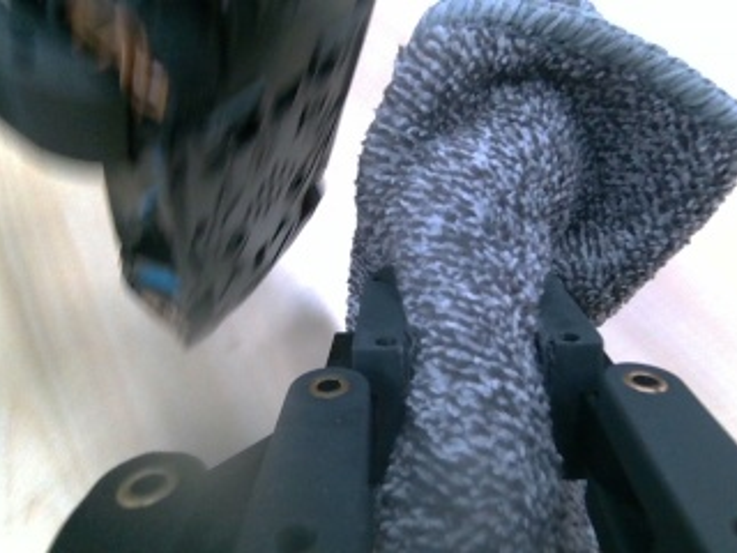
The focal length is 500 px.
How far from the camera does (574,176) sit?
0.09 metres

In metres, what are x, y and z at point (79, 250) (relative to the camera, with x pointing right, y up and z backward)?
(-0.134, 0.012, -0.244)

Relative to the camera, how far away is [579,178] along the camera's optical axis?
0.297ft

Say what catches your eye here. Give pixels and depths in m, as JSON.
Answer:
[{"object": "bunched grey knitted cloth", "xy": [512, 187], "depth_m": 0.084}]

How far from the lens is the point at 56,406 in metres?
0.20

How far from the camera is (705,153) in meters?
0.08

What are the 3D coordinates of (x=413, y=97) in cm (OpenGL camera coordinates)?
(0.8, 3.1, -8.6)

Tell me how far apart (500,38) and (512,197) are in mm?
27

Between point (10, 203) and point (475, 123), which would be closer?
point (475, 123)

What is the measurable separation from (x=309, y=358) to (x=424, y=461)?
0.452 feet

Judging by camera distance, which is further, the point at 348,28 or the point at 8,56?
the point at 348,28

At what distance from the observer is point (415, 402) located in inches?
2.87

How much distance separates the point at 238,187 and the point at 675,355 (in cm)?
17.5

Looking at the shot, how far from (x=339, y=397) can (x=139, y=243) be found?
0.243 ft

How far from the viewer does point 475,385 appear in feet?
0.23

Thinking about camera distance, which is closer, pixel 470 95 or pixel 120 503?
pixel 120 503

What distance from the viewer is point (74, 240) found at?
0.25 m

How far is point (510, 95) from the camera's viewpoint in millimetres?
85
